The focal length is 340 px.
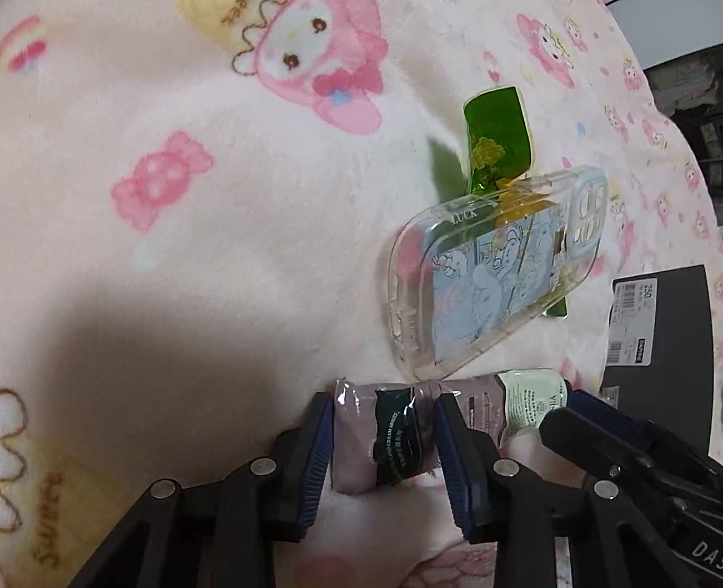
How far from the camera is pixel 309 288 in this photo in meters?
0.10

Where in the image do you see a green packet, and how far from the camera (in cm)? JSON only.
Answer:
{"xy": [497, 143], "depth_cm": 13.8}

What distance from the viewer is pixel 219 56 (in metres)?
0.09

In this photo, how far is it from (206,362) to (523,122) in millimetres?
156

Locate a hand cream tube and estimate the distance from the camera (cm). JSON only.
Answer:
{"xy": [411, 432], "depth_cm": 10.9}

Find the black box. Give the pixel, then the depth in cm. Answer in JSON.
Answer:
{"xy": [661, 343], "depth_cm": 20.5}

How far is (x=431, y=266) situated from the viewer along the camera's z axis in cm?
11.2

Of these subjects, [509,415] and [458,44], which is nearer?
[509,415]

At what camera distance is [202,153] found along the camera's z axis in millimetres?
88

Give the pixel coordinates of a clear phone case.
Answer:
[495,282]

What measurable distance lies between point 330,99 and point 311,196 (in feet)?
0.16

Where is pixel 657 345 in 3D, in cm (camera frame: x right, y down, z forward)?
(25.3, 4.0, 20.8)

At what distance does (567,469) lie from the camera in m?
0.16

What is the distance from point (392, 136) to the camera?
13.3cm

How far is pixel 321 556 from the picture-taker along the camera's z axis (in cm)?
8.6

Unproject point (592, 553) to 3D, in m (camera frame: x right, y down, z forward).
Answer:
(0.046, 0.052, 0.042)

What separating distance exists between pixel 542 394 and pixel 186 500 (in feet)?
0.50

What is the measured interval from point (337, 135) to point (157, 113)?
0.07m

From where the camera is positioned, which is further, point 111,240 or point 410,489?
point 410,489

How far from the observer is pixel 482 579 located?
0.08 m

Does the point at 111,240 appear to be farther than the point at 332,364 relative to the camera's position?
No

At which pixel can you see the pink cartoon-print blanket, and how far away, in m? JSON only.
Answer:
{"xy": [161, 232], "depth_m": 0.080}
